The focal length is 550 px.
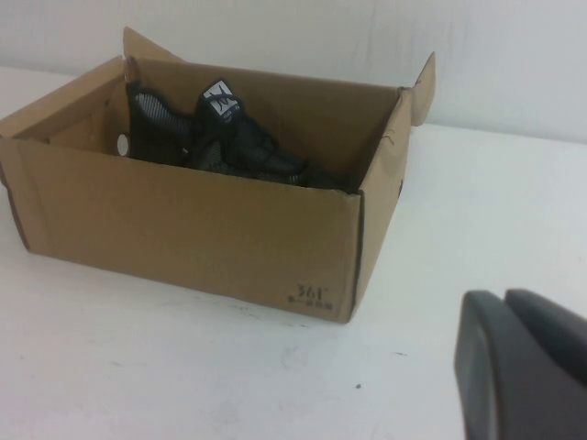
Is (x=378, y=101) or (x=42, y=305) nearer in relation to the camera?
(x=42, y=305)

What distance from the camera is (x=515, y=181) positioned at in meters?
0.657

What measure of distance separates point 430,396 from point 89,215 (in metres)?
0.310

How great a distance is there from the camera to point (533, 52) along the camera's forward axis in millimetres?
695

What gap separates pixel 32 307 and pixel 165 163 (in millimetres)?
192

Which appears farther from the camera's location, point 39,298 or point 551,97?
point 551,97

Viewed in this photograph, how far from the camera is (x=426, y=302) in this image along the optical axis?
0.477 metres

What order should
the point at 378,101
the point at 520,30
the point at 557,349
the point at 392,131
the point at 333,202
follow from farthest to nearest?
the point at 520,30
the point at 378,101
the point at 392,131
the point at 333,202
the point at 557,349

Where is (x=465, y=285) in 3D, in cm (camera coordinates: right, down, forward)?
(16.1, 5.3, 49.7)

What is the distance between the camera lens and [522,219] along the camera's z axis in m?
0.588

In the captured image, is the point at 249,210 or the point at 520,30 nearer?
the point at 249,210

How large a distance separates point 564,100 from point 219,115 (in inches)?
17.99

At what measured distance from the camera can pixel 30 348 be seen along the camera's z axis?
42.6 centimetres

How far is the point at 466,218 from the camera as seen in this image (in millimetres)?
588

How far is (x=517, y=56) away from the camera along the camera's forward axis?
70.4 cm

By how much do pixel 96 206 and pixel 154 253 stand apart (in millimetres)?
61

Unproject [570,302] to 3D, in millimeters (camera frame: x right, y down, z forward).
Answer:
(246, 66, 480)

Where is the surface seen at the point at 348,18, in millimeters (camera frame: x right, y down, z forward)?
(84, -281, 749)

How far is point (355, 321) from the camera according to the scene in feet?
1.498

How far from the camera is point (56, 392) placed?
39.3 centimetres

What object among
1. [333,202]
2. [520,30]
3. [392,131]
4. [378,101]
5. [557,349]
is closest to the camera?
[557,349]

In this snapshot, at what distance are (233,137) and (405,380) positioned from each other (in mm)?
283

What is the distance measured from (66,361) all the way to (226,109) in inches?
10.97
